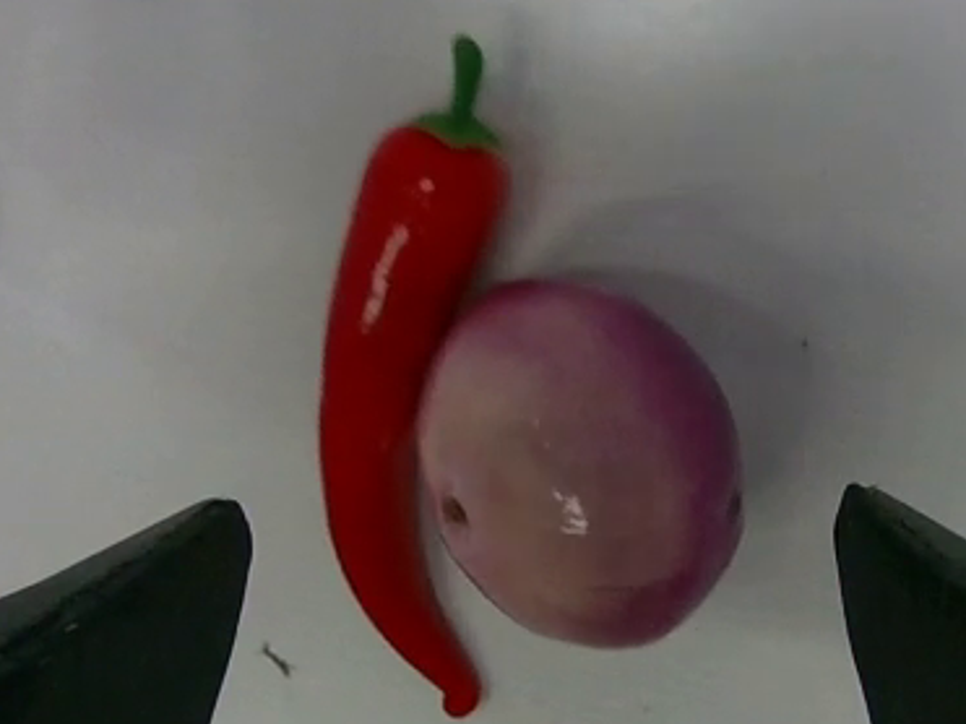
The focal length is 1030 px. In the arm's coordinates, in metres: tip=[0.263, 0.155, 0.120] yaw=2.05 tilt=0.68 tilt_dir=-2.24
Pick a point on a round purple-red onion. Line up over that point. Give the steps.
Round purple-red onion: at (579, 436)
Where the gripper would land: (617, 435)
Offset right in the image ≈ -0.006 m
Offset up in the image ≈ 0.000 m
Image right, in the arm's axes = (cos(yaw), sin(yaw)) = (cos(2.05), sin(2.05)) = (-0.461, 0.887)
Image up, in the arm's axes = (-sin(yaw), cos(yaw)) = (-0.887, -0.461)
Move = offset right × image right + offset up × image up = -0.006 × (-0.461, 0.887) + 0.000 × (-0.887, -0.461) = (0.003, -0.005) m
Target = tip + move = (0.263, 0.155) + (0.003, -0.005) = (0.266, 0.150) m
Distance to move = √(0.003² + (-0.005)²) = 0.006 m
Lined up before the move (within 0.02 m)? 0.006 < 0.02, so yes
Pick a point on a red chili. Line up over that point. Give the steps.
Red chili: at (433, 183)
Where the gripper would land: (617, 435)
Offset right in the image ≈ -0.050 m
Offset up in the image ≈ 0.042 m
Image right, in the arm's axes = (cos(yaw), sin(yaw)) = (cos(2.05), sin(2.05)) = (-0.461, 0.887)
Image up, in the arm's axes = (-sin(yaw), cos(yaw)) = (-0.887, -0.461)
Move = offset right × image right + offset up × image up = -0.050 × (-0.461, 0.887) + 0.042 × (-0.887, -0.461) = (-0.014, -0.064) m
Target = tip + move = (0.263, 0.155) + (-0.014, -0.064) = (0.249, 0.091) m
Distance to move = √((-0.014)² + (-0.064)²) = 0.066 m
Lined up before the move (within 0.02 m)? 0.066 ≥ 0.02, so no
